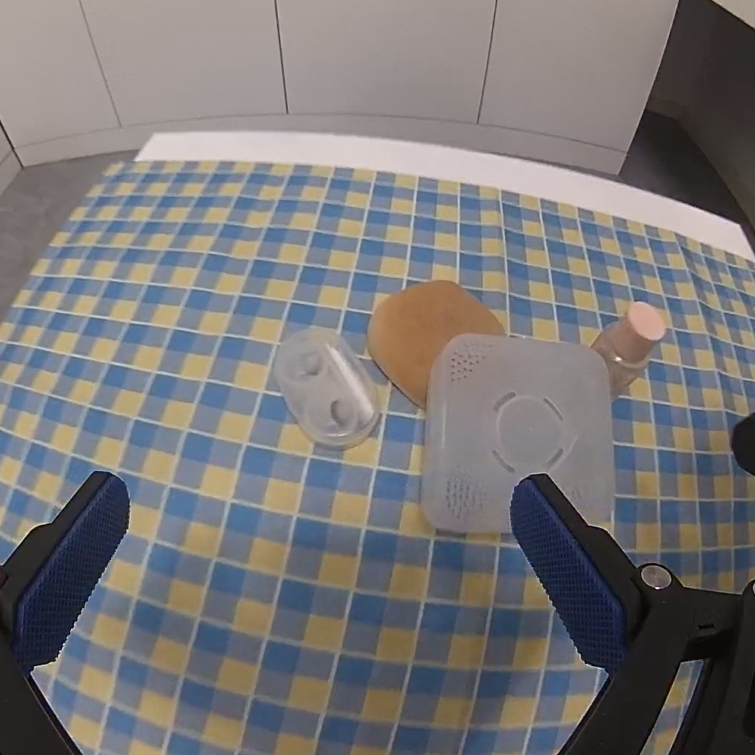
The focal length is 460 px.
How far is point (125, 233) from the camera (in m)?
0.285
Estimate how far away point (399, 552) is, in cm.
17.4
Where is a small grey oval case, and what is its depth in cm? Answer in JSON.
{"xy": [327, 385], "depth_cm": 20.3}
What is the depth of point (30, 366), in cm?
23.2
